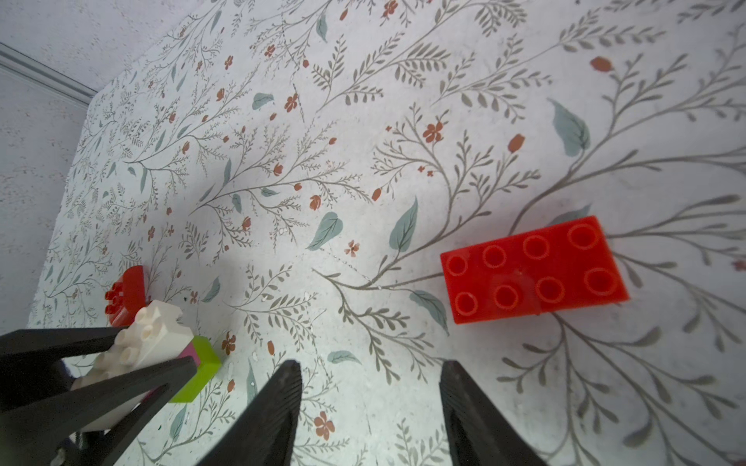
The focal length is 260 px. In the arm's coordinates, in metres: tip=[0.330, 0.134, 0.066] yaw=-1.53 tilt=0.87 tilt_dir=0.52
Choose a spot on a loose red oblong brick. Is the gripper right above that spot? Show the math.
Loose red oblong brick: pixel (533, 271)
Going straight down, the gripper lands at: (420, 354)
Gap right in the picture: about 0.058 m
Gap up in the picture: about 0.037 m
Picture right, in the arm's axes = (cos(yaw), sin(yaw)) = (cos(-1.53), sin(-1.53)) = (0.041, -0.999)
Picture up, in the arm's axes = (-sin(yaw), cos(yaw)) = (0.999, 0.041)
Move = gap right * picture right + gap up * picture up = 0.058 * (0.041, -0.999) + 0.037 * (0.999, 0.041) = (0.039, -0.056) m
New position = tip + move = (0.330, 0.134) + (0.039, -0.056) = (0.369, 0.078) m
Length of the move = sqrt(0.039^2 + (-0.056)^2) = 0.068 m
Lined up (within 0.02 m)? 0.068 >= 0.02, so no
